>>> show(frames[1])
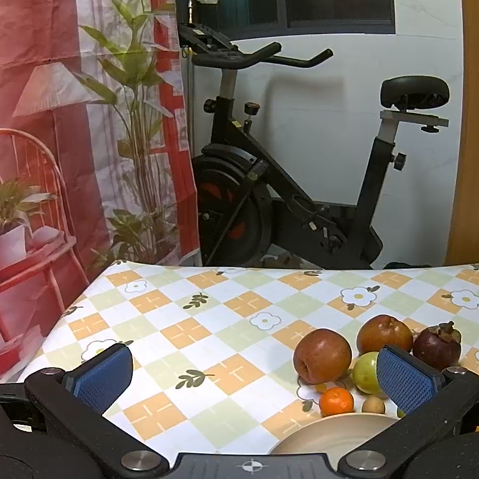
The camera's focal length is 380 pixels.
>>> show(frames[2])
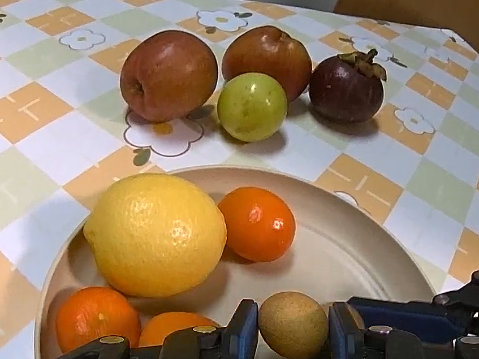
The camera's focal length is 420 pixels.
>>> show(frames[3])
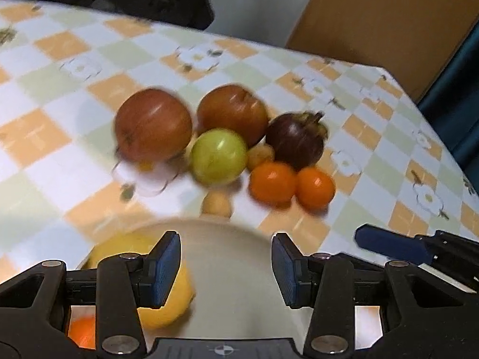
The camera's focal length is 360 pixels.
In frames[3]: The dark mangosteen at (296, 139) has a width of 5.7 cm.
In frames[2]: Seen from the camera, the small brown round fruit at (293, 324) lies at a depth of 13.6 cm.
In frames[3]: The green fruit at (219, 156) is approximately 4.6 cm in width.
